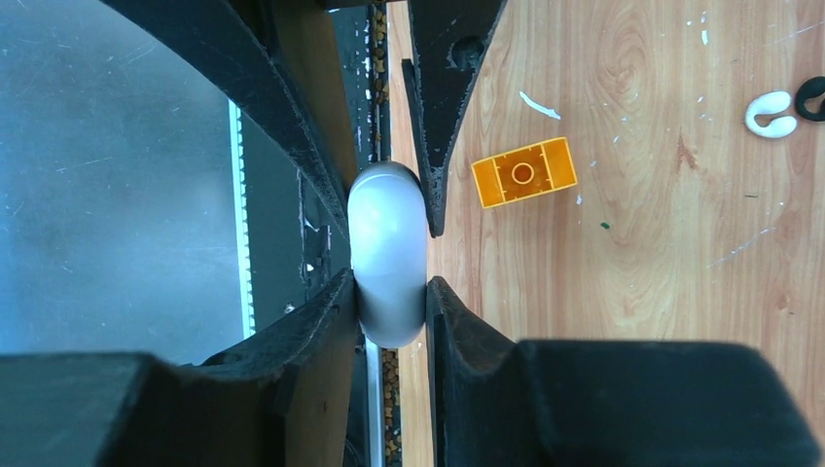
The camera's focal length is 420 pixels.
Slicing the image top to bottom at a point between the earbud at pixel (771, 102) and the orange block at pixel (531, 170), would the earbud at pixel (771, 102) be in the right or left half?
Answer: right
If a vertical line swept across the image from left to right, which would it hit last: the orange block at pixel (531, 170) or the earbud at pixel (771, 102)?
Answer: the earbud
